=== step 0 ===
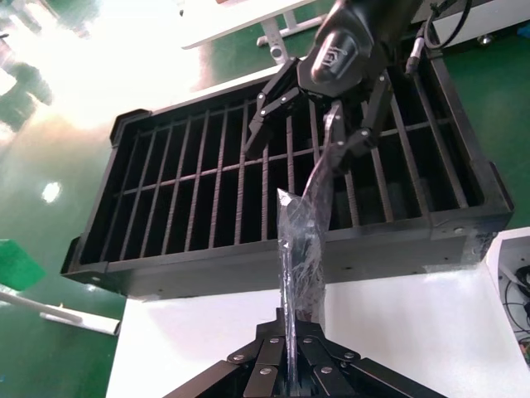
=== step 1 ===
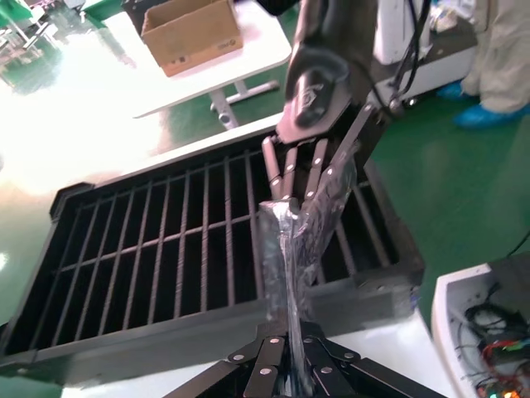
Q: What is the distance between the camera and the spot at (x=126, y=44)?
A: The estimated depth of the spot at (x=126, y=44) from the camera is 160.6 inches.
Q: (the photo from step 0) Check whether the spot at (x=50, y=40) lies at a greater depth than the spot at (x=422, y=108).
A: yes
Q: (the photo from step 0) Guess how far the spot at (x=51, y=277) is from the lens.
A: The image puts the spot at (x=51, y=277) at a depth of 70.3 inches.
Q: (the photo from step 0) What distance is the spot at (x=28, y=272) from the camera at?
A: The distance between the camera and the spot at (x=28, y=272) comes out to 41.3 inches.
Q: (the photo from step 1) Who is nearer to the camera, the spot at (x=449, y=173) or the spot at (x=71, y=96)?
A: Of the spot at (x=449, y=173) and the spot at (x=71, y=96), the shallower in depth is the spot at (x=449, y=173).
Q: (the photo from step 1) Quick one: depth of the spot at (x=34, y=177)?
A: From where the picture was taken, the spot at (x=34, y=177) is about 104.0 inches away.
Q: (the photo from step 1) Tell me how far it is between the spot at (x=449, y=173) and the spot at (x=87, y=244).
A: The estimated distance from the spot at (x=87, y=244) to the spot at (x=449, y=173) is 57.5 inches.
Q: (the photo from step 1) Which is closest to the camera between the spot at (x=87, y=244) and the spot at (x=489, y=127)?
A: Of the spot at (x=87, y=244) and the spot at (x=489, y=127), the camera is closer to the spot at (x=87, y=244).
